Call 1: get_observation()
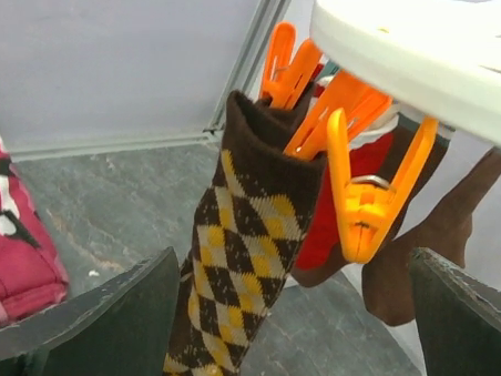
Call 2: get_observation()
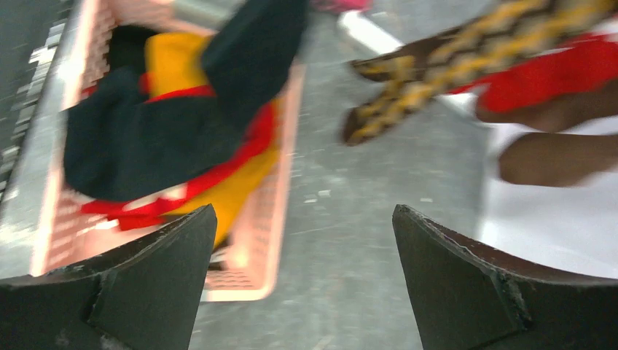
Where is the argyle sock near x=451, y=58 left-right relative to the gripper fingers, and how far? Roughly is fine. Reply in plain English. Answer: That's 137 mm right.
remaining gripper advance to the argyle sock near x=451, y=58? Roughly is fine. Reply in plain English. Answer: Around 191 mm to go.
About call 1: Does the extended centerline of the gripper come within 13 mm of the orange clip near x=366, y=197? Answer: No
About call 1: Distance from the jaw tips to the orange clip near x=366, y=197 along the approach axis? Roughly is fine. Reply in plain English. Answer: Around 35 mm forward.
